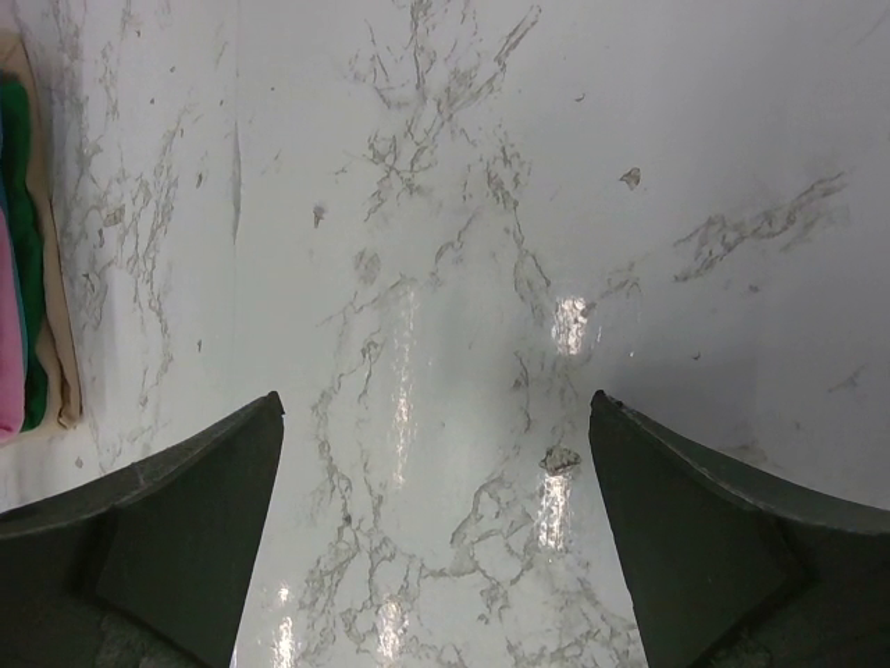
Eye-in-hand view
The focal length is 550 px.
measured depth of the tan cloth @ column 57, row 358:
348 millimeters
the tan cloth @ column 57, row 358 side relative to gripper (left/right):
left
